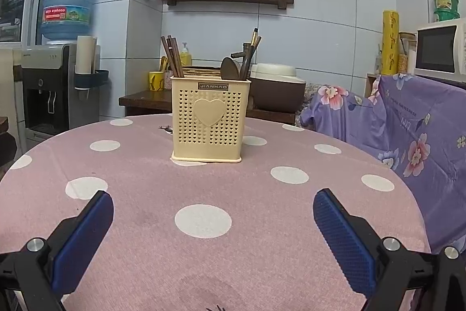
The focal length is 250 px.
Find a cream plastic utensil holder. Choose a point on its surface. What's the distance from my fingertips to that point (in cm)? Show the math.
Where the fingertips would meet: pixel (215, 189), depth ≈ 12.9 cm
Cream plastic utensil holder: pixel (209, 109), depth ≈ 44.4 cm
Ahead = object depth − fingertip depth = 44.4 − 12.9 = 31.5 cm
Right of the fingertips ≈ -0.8 cm
Down from the fingertips ≈ -5.5 cm
Straight-line distance = √(ahead² + right² + down²) = √(31.5² + (-0.8)² + (-5.5)²) = 32.0 cm
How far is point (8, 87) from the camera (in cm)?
89.9
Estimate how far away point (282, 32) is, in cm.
134.3
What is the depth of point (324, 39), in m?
1.30
